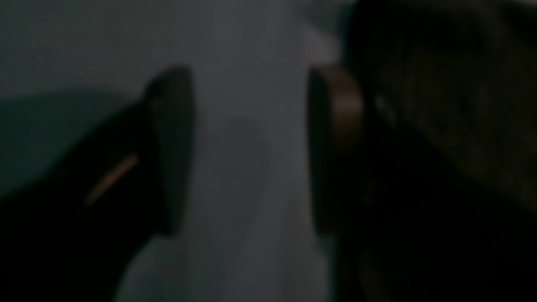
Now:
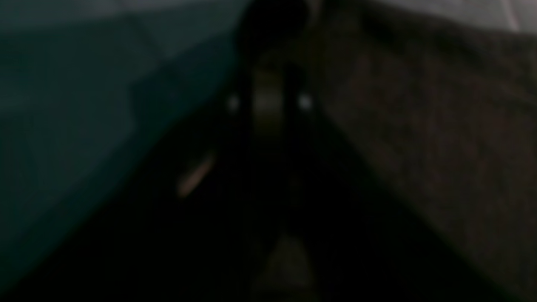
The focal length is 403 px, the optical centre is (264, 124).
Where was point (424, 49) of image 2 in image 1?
out of view
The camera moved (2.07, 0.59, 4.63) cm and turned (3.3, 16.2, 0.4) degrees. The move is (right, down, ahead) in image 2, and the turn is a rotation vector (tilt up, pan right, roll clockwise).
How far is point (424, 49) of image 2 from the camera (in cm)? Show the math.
In image 1: out of view, so can't triangulate
Depth by eye ≈ 16.7 cm
